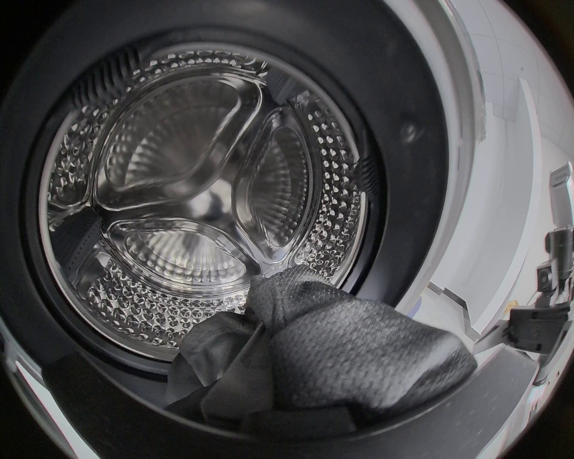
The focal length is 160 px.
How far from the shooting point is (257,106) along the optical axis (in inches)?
9.82

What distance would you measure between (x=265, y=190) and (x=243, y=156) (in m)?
0.09

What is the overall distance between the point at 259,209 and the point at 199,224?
0.13m

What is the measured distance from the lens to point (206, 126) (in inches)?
8.87

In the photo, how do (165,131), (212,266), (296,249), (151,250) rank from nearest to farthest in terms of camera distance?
(165,131), (151,250), (212,266), (296,249)

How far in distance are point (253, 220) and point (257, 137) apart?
0.574ft

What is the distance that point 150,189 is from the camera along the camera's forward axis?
0.724ft

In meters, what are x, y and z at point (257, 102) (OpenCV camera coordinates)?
(-0.058, -0.246, 0.245)

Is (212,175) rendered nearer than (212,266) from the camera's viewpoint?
Yes

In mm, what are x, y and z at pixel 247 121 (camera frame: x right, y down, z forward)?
(-74, -205, 254)

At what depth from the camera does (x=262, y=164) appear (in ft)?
1.01

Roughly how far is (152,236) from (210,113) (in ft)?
0.86

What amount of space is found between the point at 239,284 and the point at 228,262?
0.238 feet

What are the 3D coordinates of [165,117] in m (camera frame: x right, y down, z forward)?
(-0.212, -0.194, 0.188)

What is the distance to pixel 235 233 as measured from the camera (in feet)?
1.10

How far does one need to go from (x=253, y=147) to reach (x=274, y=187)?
103 millimetres

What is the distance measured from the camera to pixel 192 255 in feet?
0.99

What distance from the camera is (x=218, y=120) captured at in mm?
231

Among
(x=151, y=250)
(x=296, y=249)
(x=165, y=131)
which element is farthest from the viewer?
(x=296, y=249)

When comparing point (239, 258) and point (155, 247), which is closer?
point (155, 247)

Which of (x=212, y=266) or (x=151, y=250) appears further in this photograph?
(x=212, y=266)

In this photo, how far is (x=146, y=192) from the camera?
21.9 centimetres

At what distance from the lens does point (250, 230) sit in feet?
1.15
